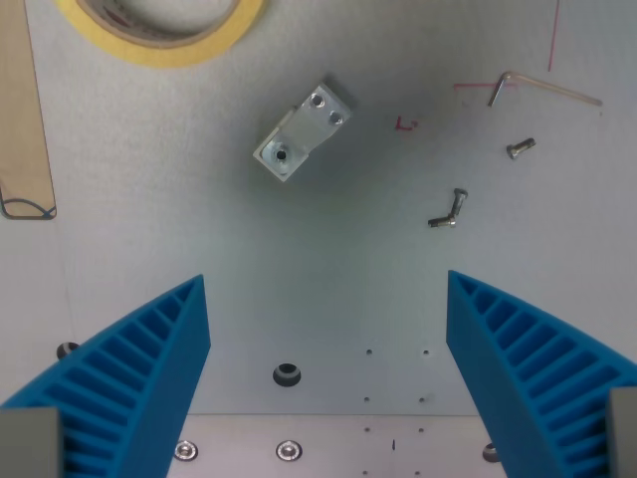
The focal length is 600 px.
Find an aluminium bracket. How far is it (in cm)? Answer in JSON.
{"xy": [304, 129], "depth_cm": 25.3}
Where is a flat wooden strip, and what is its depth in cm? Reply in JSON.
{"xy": [22, 111], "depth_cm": 25.8}
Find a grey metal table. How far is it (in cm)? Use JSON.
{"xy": [328, 289], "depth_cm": 30.0}
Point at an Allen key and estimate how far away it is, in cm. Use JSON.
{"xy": [543, 85], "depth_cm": 26.0}
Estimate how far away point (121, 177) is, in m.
0.27
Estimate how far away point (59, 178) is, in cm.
27.2
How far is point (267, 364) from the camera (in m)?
0.32
